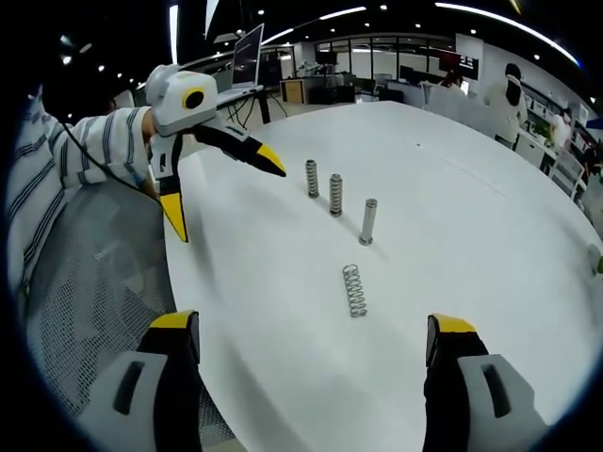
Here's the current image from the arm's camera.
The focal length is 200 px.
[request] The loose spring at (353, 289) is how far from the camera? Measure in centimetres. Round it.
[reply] 19cm
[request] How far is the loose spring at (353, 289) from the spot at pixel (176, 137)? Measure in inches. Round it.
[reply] 10in
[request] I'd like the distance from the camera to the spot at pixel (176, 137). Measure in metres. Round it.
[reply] 0.17m
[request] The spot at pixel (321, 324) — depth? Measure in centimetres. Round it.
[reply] 17cm
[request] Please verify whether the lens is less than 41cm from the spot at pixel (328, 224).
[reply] yes
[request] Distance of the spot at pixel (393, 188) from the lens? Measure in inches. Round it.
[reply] 12in
